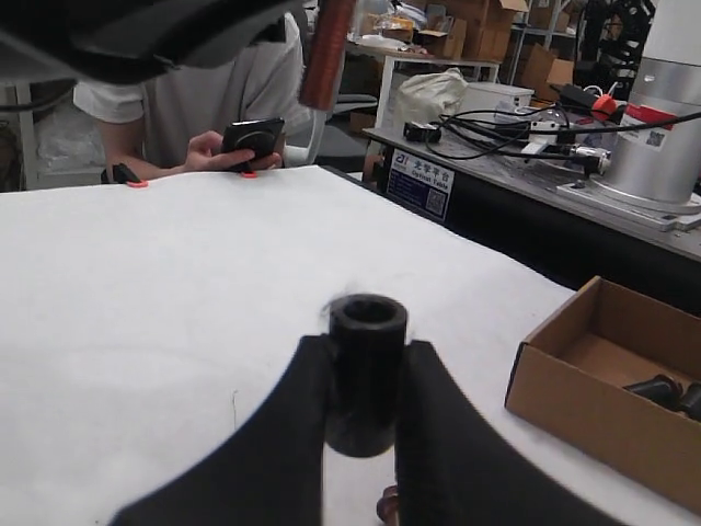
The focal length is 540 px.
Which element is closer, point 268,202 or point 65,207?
point 65,207

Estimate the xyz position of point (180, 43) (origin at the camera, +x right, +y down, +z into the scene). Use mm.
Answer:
(-51, -56, 152)

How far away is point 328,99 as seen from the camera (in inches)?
5.32

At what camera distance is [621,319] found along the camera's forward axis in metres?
0.42

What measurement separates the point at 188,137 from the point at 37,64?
843 mm

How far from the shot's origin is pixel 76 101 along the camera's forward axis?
2.927 feet

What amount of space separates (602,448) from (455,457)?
0.917 feet

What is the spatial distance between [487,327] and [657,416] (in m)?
0.16

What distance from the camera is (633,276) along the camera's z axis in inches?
20.73

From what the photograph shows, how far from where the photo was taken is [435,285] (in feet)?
1.60

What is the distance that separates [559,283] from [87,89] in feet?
2.53

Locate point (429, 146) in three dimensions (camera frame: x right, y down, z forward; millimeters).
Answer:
(95, -131, 736)

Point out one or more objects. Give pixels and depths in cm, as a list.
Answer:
- box (569, 384): 31.2 cm
- black sleeve (367, 378): 11.2 cm
- held bolt (328, 48): 12.9 cm

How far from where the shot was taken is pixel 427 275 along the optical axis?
50.4cm

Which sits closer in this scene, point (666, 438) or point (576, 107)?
point (666, 438)

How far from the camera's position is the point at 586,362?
40.2cm

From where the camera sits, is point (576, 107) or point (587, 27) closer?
point (576, 107)

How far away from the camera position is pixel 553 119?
2.336ft
